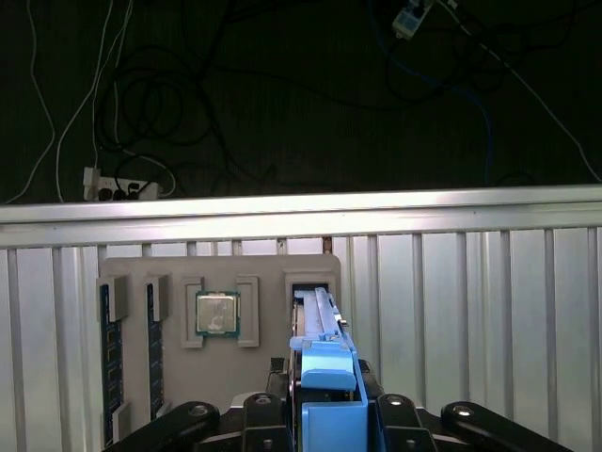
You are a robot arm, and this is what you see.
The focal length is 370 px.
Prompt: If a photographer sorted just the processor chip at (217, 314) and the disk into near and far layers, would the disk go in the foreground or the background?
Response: The foreground.

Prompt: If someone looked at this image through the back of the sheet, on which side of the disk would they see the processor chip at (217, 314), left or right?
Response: Right.

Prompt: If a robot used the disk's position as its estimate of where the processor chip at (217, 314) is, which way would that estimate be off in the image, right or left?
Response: Right.

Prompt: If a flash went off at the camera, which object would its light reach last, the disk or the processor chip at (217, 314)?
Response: The processor chip.

